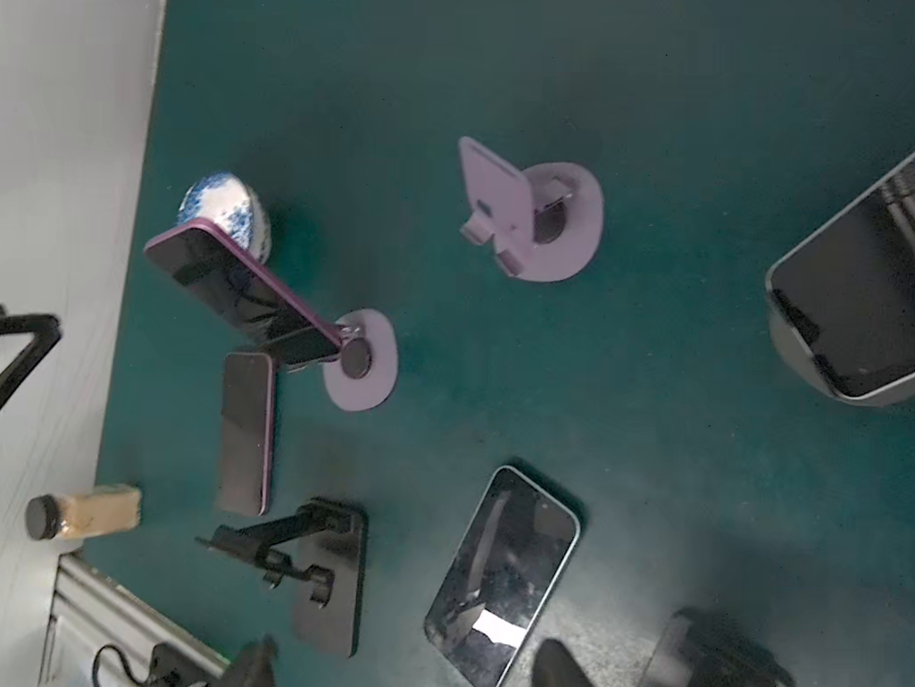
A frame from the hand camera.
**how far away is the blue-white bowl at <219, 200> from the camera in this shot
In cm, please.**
60cm.

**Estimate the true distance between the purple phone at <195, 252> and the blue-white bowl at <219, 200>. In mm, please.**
222mm.

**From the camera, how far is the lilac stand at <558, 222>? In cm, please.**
44cm.

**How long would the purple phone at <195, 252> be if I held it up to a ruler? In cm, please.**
15cm.

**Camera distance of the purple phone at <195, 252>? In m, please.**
0.40m.

